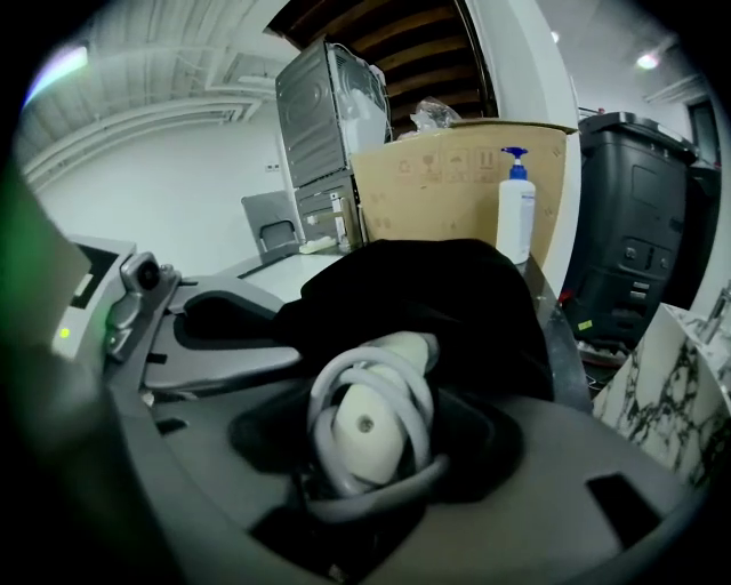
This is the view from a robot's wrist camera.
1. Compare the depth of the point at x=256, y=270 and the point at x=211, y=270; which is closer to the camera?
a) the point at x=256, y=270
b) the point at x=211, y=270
a) the point at x=256, y=270
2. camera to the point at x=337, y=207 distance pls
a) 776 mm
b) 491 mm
b) 491 mm
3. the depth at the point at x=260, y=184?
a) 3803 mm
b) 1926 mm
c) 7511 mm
b) 1926 mm
